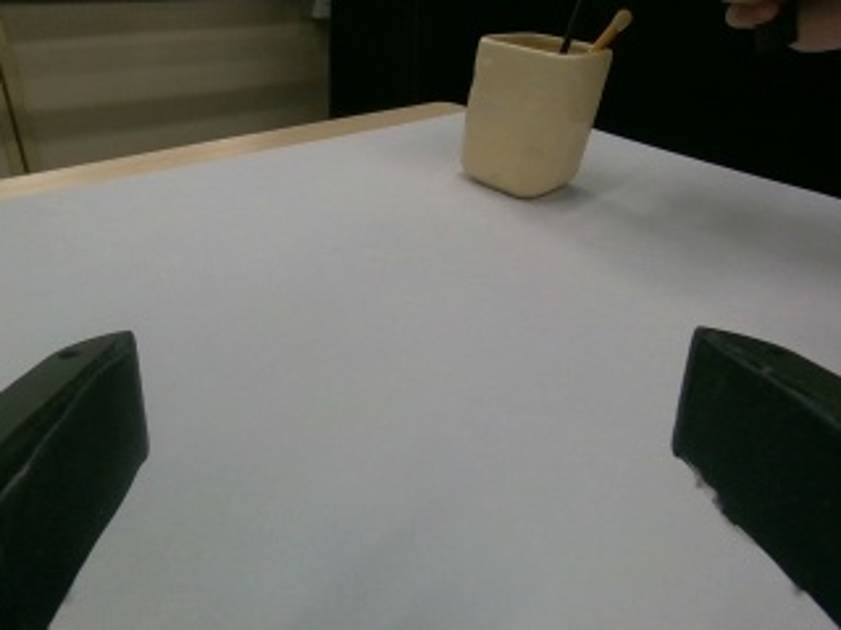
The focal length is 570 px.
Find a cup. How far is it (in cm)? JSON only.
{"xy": [534, 93], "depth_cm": 41.4}
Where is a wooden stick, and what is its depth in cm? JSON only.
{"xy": [608, 35], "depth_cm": 42.9}
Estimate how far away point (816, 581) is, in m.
0.07
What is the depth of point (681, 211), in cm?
46.6
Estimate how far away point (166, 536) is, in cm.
19.3
